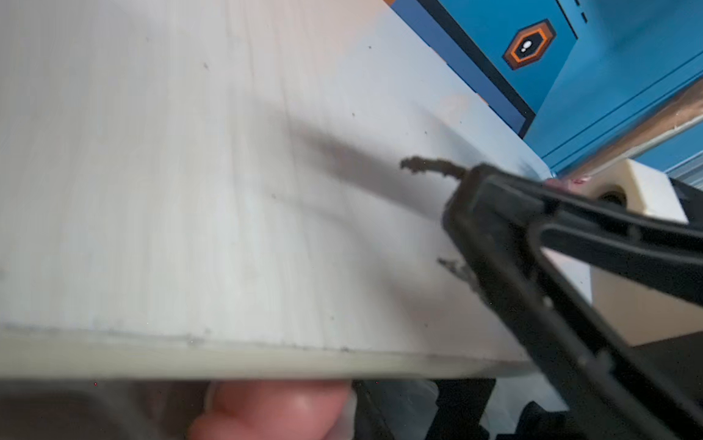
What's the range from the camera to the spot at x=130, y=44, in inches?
3.1 inches
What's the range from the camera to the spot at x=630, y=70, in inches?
17.4 inches
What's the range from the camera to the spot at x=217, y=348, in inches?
2.5 inches
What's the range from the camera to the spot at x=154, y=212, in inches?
2.6 inches
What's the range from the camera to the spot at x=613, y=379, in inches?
2.4 inches
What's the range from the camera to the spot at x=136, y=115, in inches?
2.9 inches
